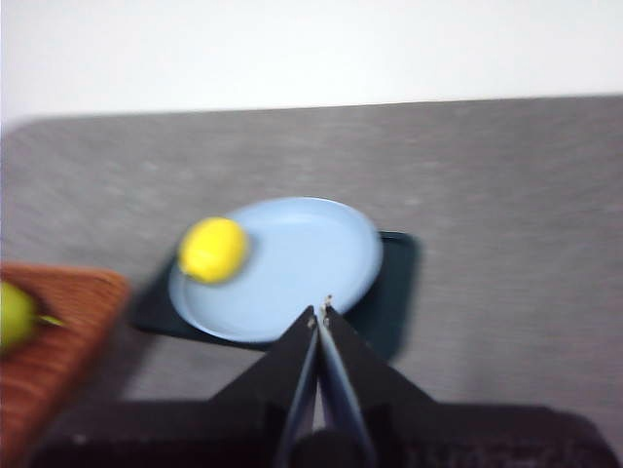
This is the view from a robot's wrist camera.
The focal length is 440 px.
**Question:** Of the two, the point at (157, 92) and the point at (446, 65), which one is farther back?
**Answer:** The point at (157, 92).

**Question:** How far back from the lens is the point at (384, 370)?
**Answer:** Around 92 millimetres.

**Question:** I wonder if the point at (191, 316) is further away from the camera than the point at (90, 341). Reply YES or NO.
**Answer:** YES.

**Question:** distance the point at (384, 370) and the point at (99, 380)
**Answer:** Around 370 millimetres.

